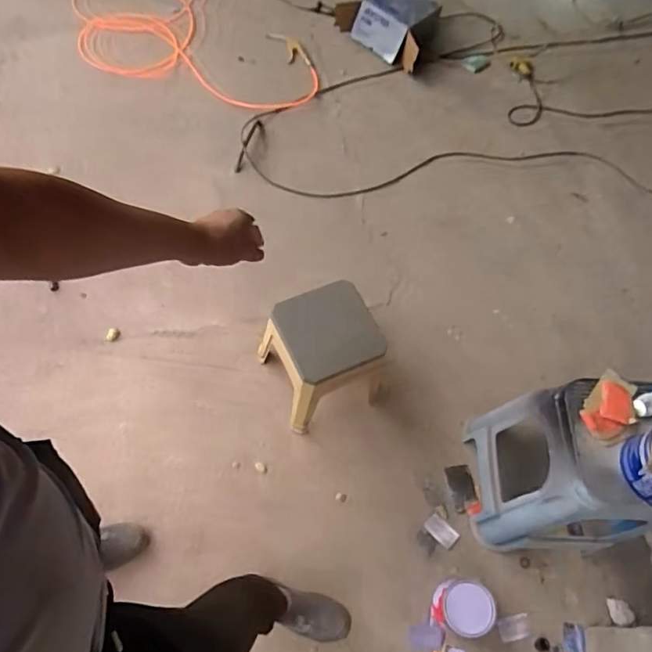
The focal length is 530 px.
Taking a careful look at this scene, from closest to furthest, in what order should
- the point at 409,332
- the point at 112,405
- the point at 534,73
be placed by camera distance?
1. the point at 112,405
2. the point at 409,332
3. the point at 534,73

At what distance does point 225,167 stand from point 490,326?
3.394 ft

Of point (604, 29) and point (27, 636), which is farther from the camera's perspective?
point (604, 29)

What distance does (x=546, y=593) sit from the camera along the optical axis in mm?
1358

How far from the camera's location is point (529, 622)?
1312 millimetres

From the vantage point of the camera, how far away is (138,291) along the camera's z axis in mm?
1642

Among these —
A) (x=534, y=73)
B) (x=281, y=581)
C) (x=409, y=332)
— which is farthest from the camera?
(x=534, y=73)

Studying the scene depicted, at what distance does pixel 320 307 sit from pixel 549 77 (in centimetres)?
148.0

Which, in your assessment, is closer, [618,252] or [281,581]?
[281,581]

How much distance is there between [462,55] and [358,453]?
5.351 ft

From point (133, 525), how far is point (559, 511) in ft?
3.376

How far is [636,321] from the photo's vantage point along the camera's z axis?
5.719 ft

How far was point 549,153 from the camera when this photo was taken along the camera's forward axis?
197.6 centimetres

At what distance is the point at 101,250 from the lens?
533 mm

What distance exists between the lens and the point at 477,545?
1.378 metres

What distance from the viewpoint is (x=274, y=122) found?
1978 millimetres

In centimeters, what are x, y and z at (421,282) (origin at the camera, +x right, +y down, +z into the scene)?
(31.7, -14.2, 177.9)

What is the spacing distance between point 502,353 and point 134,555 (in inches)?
48.11

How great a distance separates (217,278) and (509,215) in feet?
3.368

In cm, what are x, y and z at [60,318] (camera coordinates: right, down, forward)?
(-81.1, -1.8, 158.9)

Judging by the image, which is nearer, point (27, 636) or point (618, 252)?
point (27, 636)

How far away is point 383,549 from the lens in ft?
4.414

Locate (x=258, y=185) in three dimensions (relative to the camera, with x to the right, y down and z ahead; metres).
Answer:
(-0.239, -0.488, 1.874)
